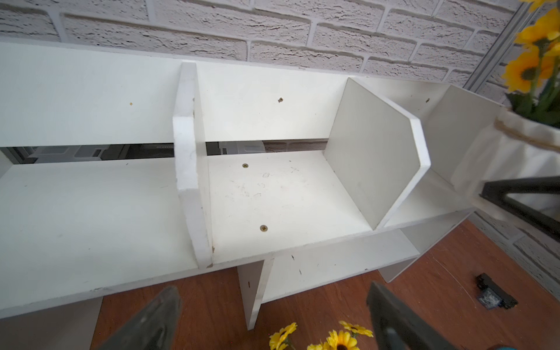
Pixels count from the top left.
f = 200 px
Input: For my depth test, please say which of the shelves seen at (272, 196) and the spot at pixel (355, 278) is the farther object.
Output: The spot at pixel (355, 278)
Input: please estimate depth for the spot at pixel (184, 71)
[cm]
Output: 16.7cm
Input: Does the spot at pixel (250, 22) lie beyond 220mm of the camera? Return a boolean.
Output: True
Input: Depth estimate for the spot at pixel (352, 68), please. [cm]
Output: 50.3cm
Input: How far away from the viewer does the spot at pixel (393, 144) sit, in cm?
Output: 18.7cm
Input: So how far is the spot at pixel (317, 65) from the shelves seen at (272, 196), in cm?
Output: 38.0cm
